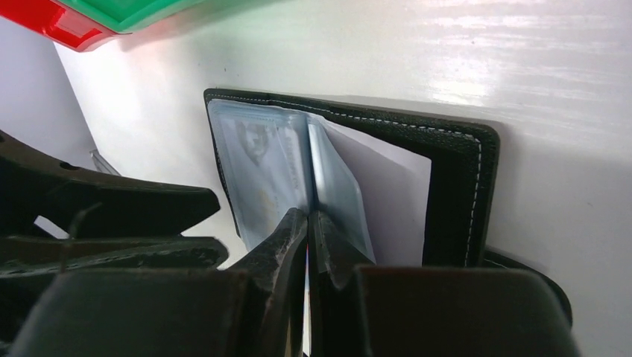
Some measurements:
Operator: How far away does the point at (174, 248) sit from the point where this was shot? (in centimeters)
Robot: around 14.8 cm
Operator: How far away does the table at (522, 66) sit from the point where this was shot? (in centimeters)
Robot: around 7.8 cm
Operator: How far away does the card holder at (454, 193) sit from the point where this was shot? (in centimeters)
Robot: around 10.1 cm
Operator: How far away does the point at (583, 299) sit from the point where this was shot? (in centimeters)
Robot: around 8.9 cm
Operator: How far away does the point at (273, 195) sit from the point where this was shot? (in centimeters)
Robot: around 16.3 cm
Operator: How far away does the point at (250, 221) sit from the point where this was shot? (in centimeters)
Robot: around 19.0 cm
